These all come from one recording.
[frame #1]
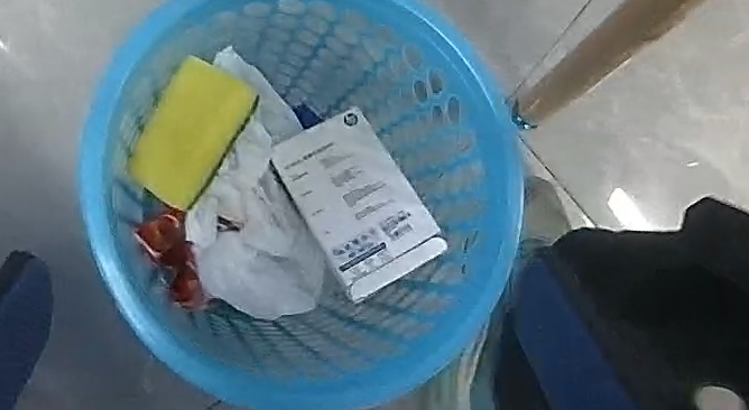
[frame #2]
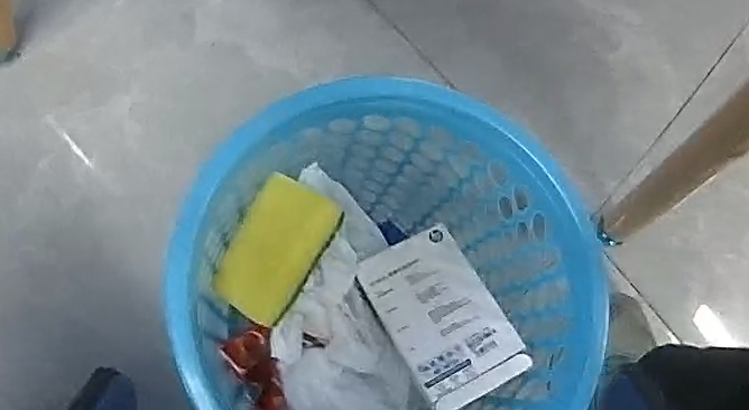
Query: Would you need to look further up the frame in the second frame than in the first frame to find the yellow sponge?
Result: No.
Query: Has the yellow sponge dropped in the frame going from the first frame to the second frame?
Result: Yes.
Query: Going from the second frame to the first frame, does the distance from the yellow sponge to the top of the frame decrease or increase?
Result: Decrease.
